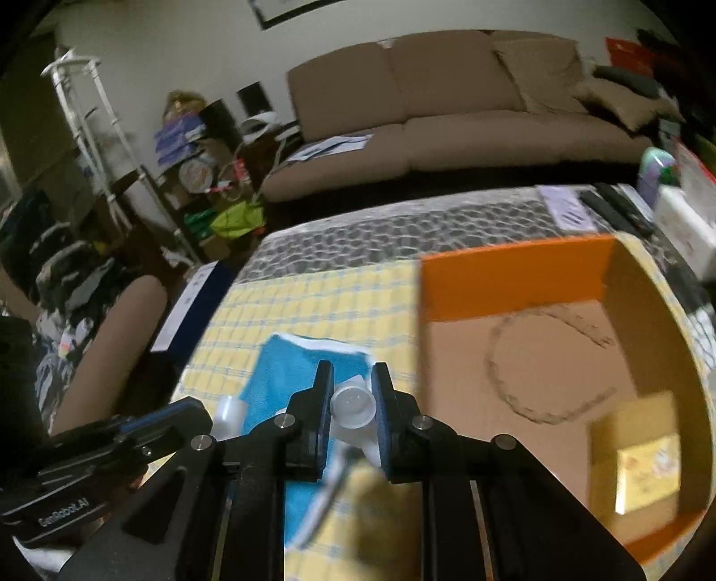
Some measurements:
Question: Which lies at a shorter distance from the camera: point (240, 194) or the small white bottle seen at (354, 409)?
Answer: The small white bottle seen at (354, 409)

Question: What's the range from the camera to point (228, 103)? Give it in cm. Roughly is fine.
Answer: Approx. 136 cm

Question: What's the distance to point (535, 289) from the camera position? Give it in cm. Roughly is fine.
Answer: Approx. 25 cm

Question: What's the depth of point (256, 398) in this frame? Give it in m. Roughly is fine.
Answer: Approx. 0.29 m

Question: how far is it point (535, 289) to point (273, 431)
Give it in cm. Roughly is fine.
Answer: Approx. 29 cm

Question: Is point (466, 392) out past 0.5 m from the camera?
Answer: No

